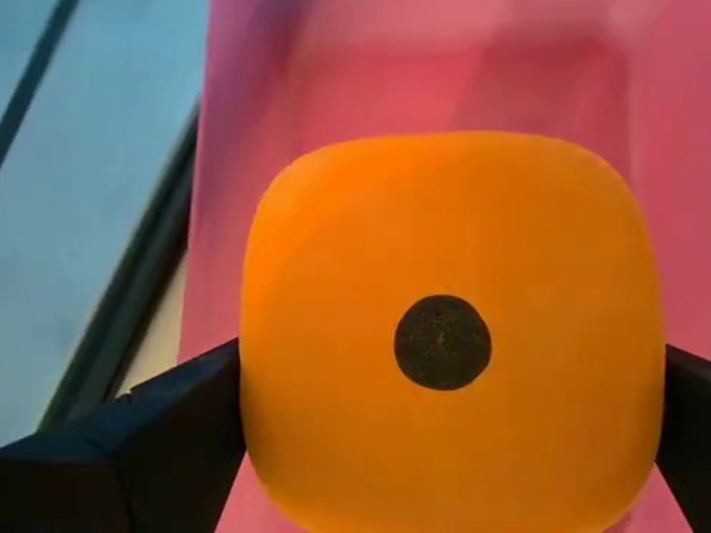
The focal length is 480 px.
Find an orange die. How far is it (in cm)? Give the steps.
Position in the image: (448, 326)
Endpoints: (240, 333), (661, 330)
Apparent size = sqrt((661 - 240)^2 + (333 - 330)^2) = 421 px
Physical size ≈ 7.8 cm
Depth = focal length * physical size / apparent size = 480 * 7.8 / 421 = 8.9 cm
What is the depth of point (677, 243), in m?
0.216
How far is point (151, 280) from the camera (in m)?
0.275
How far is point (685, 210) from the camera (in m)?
0.217
